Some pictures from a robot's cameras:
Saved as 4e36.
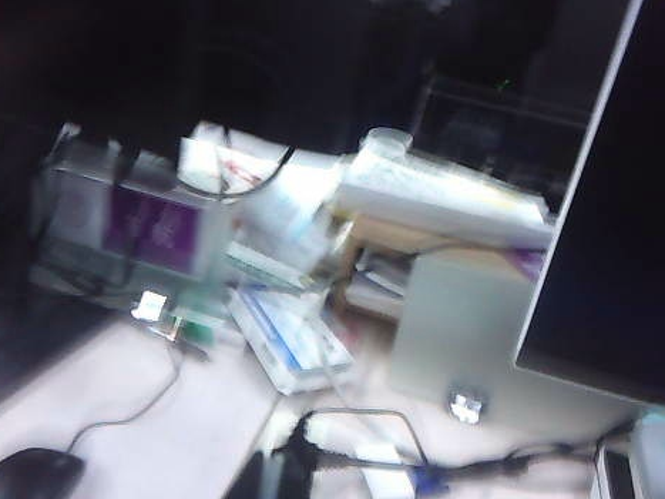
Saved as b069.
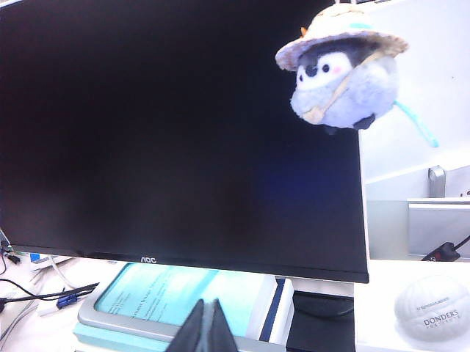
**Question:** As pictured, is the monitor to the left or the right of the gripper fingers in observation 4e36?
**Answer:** Right

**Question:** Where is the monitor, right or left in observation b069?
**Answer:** Left

